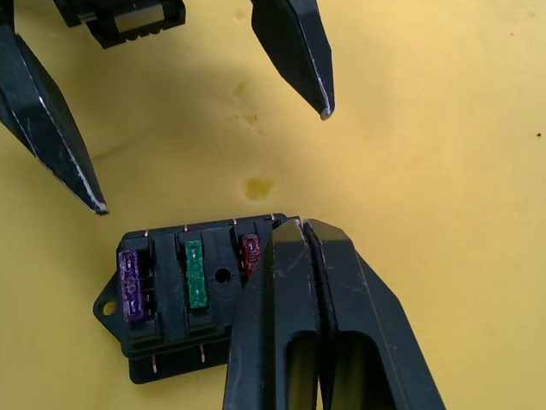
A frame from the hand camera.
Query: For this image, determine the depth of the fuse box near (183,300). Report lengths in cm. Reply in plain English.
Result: The depth of the fuse box near (183,300) is 11.3 cm.
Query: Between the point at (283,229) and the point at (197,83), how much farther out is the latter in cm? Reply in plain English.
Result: Along the optical axis, the point at (197,83) is offset behind the point at (283,229) by 7.0 cm.
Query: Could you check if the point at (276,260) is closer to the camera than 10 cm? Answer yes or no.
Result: Yes.
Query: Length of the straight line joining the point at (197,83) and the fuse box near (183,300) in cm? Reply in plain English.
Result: Straight-line distance, the point at (197,83) to the fuse box near (183,300): 10.5 cm.
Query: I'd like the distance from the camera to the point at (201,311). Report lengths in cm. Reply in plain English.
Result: Measured from the camera, the point at (201,311) is 11.1 cm away.
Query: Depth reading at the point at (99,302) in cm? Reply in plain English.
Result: Seen from the camera, the point at (99,302) lies at a depth of 12.2 cm.
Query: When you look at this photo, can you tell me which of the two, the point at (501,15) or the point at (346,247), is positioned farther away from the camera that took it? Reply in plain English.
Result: Ranking the point at (501,15) and the point at (346,247) by depth, the farther comes out as the point at (501,15).
